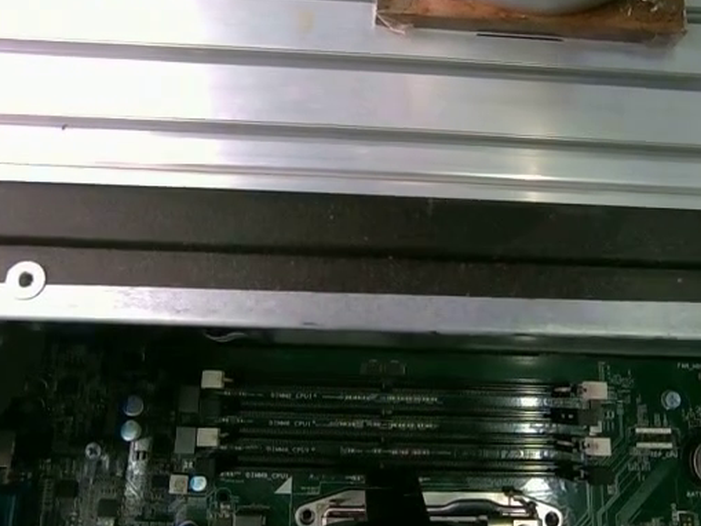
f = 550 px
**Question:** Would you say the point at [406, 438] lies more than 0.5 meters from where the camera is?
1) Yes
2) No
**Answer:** 2)

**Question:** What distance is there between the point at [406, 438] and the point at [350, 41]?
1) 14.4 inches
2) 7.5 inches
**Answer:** 2)

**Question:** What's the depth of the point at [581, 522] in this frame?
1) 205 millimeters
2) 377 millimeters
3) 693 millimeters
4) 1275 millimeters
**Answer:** 1)

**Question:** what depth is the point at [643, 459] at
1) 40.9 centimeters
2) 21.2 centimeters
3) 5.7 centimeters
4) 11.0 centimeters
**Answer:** 2)

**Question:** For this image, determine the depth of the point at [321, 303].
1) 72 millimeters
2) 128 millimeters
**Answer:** 1)

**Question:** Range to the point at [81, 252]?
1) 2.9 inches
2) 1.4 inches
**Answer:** 1)

